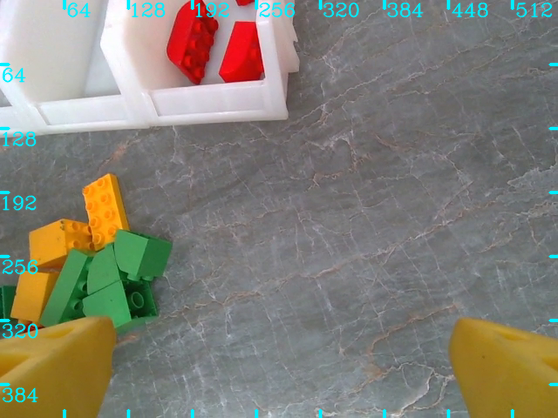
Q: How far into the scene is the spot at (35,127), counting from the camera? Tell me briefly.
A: The depth at the spot at (35,127) is 31.3 cm.
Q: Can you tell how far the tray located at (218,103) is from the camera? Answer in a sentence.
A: The depth at the tray located at (218,103) is 25.2 cm.
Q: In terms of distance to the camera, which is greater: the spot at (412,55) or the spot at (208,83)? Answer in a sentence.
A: Given the spot at (412,55) and the spot at (208,83), the farther one from the lens is the spot at (208,83).
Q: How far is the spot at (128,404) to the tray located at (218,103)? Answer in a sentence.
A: The 3D distance between the spot at (128,404) and the tray located at (218,103) comes to 24.3 cm.
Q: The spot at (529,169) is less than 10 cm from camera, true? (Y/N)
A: N
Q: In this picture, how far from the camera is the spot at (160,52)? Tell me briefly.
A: The depth at the spot at (160,52) is 27.8 cm.
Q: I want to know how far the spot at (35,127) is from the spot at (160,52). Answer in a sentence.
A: The spot at (160,52) lies at a distance from the spot at (35,127) of about 14.4 cm.
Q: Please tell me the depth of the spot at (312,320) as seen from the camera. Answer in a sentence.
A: The spot at (312,320) lies at roughly 23.7 cm from the camera.
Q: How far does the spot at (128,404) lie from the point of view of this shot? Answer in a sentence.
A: Measured from the camera, the spot at (128,404) is 26.4 cm away.
